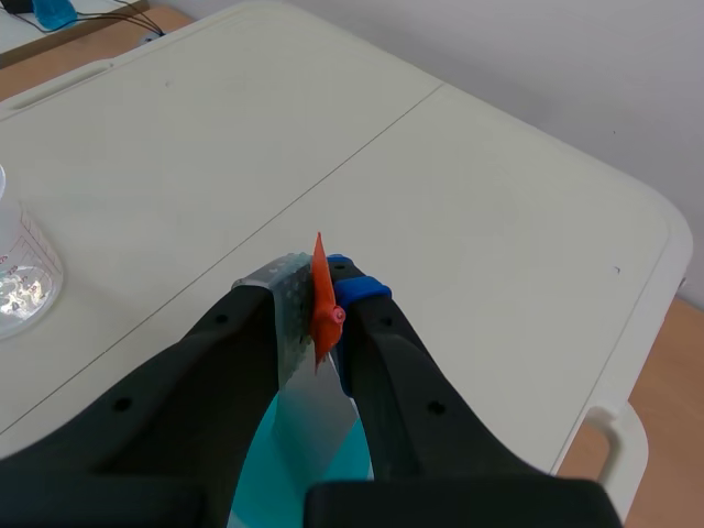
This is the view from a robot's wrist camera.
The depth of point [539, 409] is 27 centimeters.
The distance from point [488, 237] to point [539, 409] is 14 centimeters.
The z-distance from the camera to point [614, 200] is 37 centimeters.
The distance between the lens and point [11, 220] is 23 centimeters.
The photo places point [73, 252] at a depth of 31 centimeters.
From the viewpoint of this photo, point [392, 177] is 37 centimeters away.
